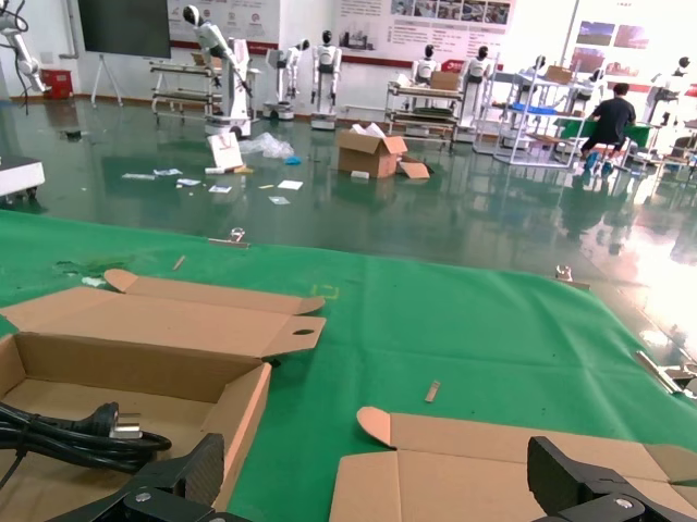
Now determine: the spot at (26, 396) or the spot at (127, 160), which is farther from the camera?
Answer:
spot at (127, 160)
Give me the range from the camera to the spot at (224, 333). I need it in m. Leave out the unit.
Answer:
0.45
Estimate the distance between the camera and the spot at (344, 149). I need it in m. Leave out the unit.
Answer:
4.11
